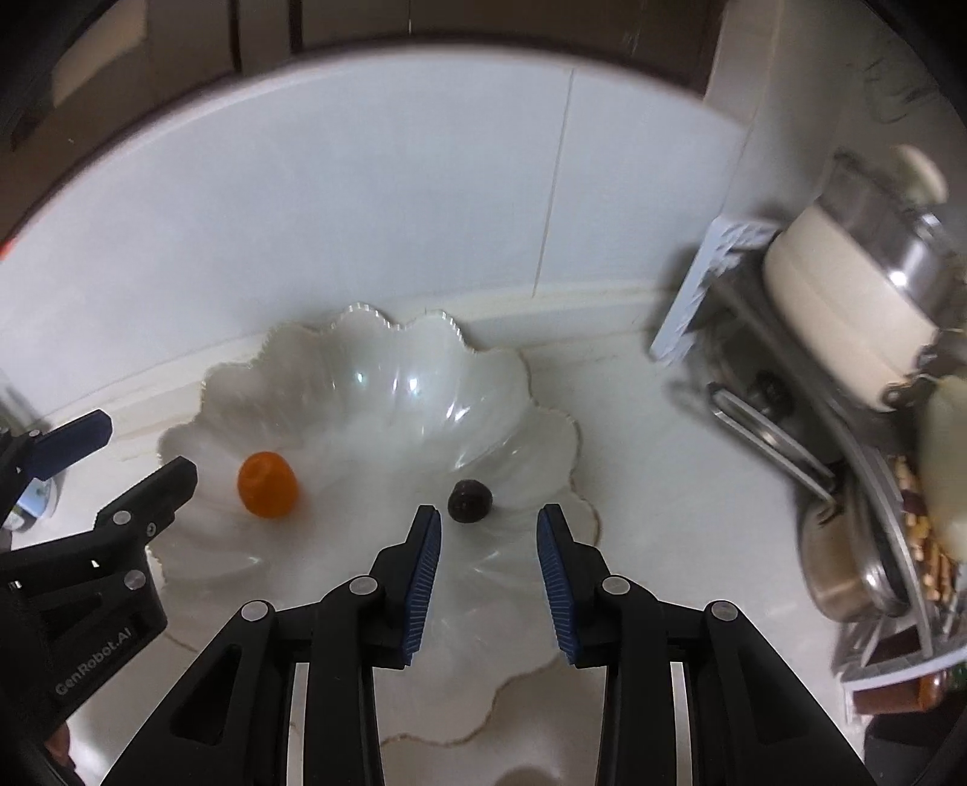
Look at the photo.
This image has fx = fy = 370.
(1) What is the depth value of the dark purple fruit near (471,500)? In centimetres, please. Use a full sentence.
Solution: The distance from the camera to the dark purple fruit near (471,500) is 23.0 centimetres.
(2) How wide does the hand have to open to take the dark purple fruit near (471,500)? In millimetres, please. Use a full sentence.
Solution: The width of the dark purple fruit near (471,500) is 26 millimetres.
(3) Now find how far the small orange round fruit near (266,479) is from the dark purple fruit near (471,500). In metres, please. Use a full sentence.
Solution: A string stretched from the dark purple fruit near (471,500) to the small orange round fruit near (266,479) would measure 0.137 metres.
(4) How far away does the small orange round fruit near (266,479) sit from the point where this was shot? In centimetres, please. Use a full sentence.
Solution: The distance from the camera to the small orange round fruit near (266,479) is 21.2 centimetres.
